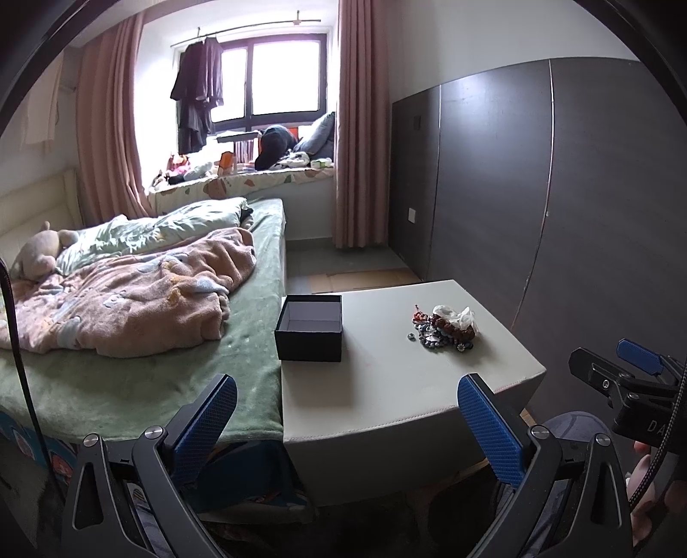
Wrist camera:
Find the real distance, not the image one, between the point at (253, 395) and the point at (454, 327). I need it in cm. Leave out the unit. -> 34.9
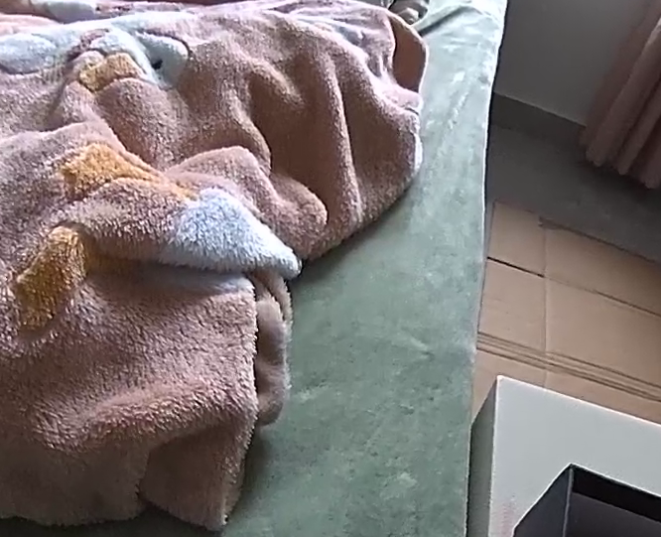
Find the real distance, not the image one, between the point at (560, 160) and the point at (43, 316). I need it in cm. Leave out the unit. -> 164.0
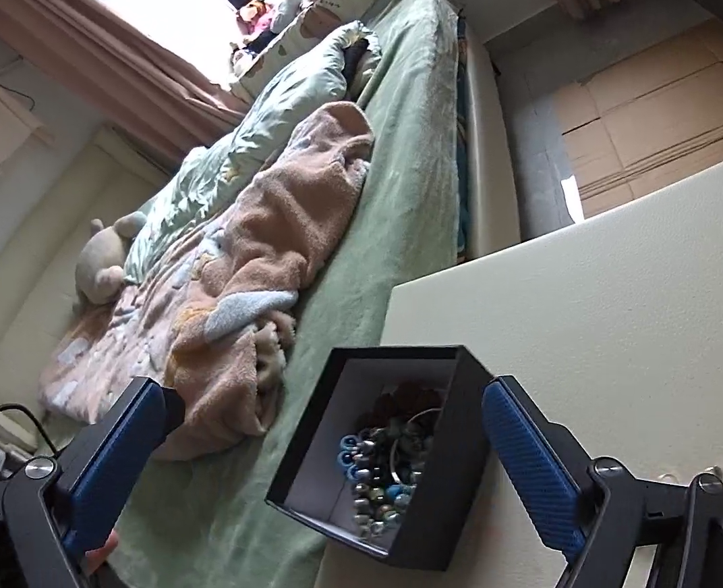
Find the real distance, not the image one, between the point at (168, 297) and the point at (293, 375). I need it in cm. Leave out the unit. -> 33.6
